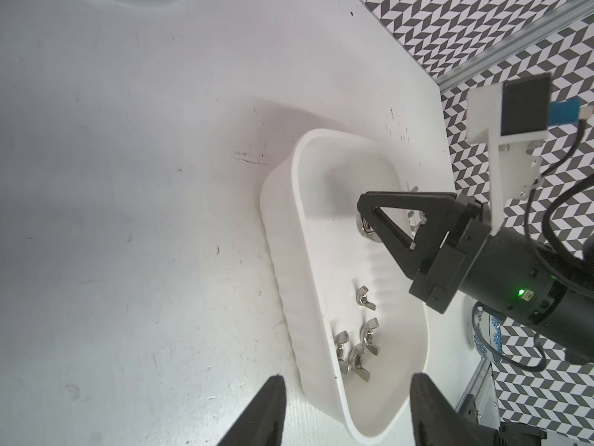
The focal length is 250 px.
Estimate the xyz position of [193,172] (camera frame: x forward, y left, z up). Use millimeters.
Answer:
(201, 74, 34)

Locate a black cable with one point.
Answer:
(549,223)

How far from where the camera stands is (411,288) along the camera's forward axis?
17.5 centimetres

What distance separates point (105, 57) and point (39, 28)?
0.027 metres

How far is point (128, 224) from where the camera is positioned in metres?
0.172

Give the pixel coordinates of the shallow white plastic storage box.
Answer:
(286, 251)

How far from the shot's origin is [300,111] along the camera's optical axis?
0.935 ft

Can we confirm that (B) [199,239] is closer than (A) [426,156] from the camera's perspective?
Yes

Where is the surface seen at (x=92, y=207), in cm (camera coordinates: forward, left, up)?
(16.3, 11.5, 0.8)

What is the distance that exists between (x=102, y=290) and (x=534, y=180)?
0.280 m

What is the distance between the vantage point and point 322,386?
0.190 m

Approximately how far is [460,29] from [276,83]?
510mm

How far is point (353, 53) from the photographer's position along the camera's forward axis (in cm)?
38.2

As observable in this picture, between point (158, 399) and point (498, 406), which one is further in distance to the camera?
point (498, 406)

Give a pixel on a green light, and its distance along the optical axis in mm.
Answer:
[521,291], 146 mm

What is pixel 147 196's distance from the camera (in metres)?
0.181

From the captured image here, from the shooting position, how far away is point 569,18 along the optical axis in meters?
0.478

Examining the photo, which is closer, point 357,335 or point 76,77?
point 76,77

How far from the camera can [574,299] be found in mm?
131

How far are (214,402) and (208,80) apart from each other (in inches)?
9.12
